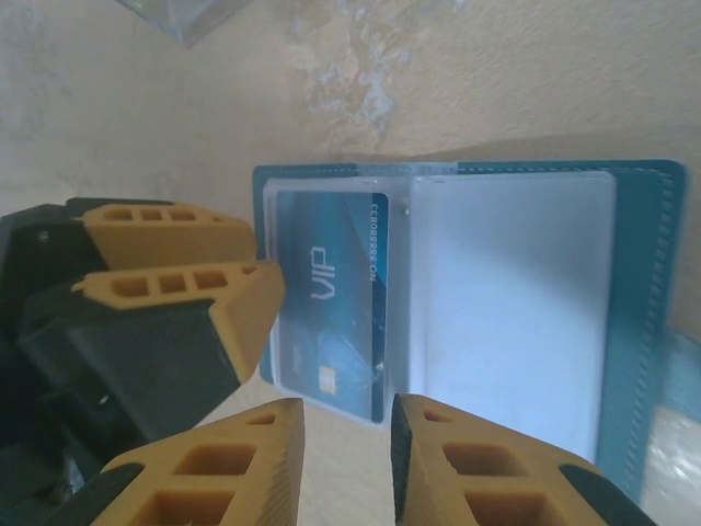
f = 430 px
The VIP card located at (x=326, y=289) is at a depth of 16.7 centimeters.
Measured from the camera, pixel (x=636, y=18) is 11.0 centimeters away.
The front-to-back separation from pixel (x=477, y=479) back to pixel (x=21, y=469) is 5.1 centimeters.
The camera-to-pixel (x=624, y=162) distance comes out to 11.3 centimeters.
